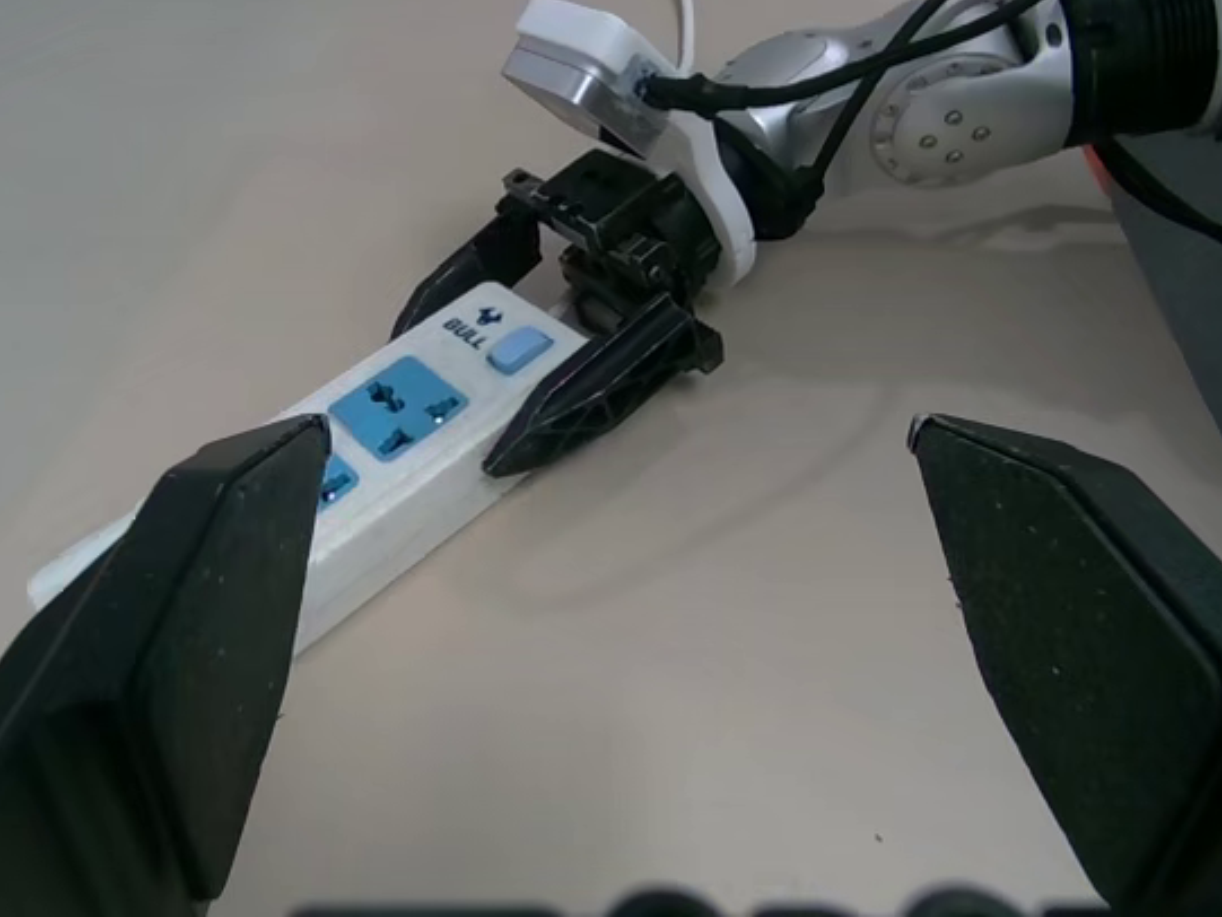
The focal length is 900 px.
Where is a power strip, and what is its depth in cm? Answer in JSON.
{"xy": [421, 409], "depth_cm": 29.2}
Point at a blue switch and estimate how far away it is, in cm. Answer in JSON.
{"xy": [525, 342], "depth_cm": 30.4}
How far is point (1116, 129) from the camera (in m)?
0.305
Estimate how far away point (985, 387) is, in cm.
30.9
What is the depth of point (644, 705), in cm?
24.8
